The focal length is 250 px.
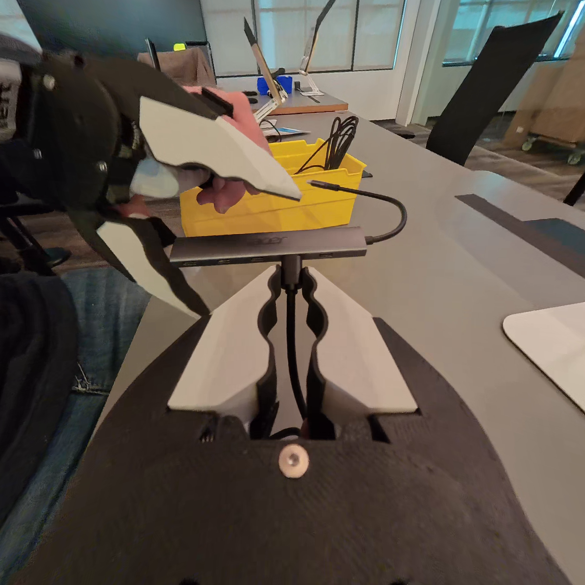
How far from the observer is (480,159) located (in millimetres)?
2892

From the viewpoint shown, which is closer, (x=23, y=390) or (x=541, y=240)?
(x=23, y=390)

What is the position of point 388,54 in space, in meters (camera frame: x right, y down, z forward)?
(1.577, -3.907, 4.027)

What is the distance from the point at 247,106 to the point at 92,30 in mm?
3899

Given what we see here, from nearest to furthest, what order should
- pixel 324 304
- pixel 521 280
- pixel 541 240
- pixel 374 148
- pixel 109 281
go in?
pixel 324 304 → pixel 521 280 → pixel 109 281 → pixel 541 240 → pixel 374 148

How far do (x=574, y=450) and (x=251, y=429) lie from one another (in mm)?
249

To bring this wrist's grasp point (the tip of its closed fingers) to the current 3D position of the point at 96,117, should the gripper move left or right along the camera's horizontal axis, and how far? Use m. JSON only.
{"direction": "left", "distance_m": 0.103}

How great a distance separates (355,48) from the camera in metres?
3.919

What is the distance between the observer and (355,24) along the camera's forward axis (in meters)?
3.735

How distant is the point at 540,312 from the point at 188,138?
385 mm

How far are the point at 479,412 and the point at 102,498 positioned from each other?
0.260 metres

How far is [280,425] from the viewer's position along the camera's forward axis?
0.206 meters

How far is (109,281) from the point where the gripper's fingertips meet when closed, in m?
0.344

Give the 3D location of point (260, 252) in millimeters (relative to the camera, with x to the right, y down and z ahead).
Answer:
(-20, -25, 153)

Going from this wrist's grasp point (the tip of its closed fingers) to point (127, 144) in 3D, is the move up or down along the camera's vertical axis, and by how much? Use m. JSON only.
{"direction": "up", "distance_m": 0.069}

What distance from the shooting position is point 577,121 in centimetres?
245.1

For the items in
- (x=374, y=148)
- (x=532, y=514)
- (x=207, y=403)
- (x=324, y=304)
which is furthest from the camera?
(x=374, y=148)

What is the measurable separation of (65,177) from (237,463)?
18.8 centimetres

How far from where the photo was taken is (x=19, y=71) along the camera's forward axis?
0.390 feet

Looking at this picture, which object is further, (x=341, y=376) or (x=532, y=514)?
(x=532, y=514)

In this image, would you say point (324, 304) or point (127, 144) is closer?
point (324, 304)

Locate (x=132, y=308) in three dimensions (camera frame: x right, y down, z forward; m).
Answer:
(-0.229, 0.022, 0.352)

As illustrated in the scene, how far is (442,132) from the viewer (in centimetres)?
111.9

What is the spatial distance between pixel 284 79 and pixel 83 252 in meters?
2.078

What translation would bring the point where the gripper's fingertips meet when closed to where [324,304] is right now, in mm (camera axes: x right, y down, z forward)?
(13, 20, -52)

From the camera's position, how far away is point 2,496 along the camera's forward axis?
192mm

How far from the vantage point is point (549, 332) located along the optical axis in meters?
0.261
